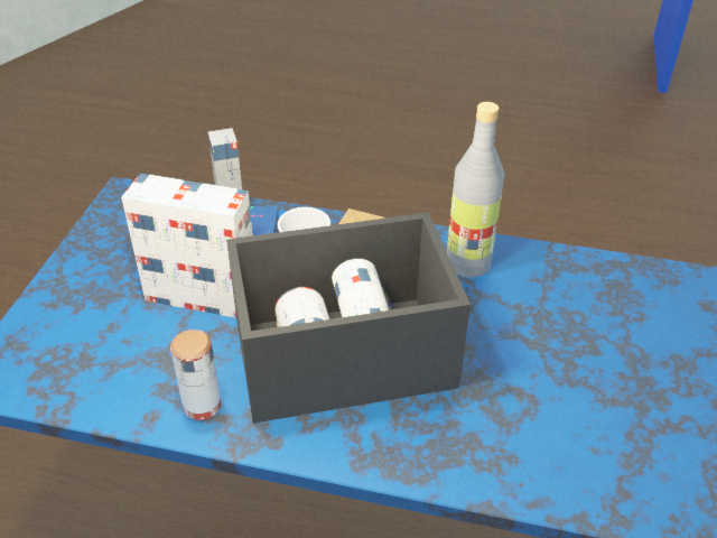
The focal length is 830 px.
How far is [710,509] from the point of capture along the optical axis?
1059mm

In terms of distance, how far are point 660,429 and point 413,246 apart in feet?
1.428

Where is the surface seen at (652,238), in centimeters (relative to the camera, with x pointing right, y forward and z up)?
(92.2, 260.4, 9.7)

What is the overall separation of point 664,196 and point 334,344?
2.012 m

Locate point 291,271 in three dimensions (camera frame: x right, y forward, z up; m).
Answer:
(-0.099, 1.237, -0.004)

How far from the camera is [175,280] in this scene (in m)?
1.284

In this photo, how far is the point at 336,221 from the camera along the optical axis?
1.489 metres

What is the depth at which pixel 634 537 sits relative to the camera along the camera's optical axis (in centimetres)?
102.9

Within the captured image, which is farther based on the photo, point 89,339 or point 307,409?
point 89,339

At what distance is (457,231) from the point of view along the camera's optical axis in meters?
1.330

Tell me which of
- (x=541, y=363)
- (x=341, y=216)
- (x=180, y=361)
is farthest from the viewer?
(x=341, y=216)

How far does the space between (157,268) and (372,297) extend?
0.352m

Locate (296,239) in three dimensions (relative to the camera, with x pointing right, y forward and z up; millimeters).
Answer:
(-90, 1198, 43)

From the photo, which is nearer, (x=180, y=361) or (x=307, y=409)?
(x=180, y=361)

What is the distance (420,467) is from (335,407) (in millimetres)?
150

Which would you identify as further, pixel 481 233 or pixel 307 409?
pixel 481 233

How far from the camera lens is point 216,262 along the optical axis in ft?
4.050

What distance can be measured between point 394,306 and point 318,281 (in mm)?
139

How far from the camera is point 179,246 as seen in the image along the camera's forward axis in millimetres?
1231

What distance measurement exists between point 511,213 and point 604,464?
5.421 feet

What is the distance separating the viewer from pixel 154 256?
1.259 metres

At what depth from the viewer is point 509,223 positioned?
8.705 ft

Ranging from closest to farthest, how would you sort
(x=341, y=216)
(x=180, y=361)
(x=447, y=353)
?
1. (x=180, y=361)
2. (x=447, y=353)
3. (x=341, y=216)
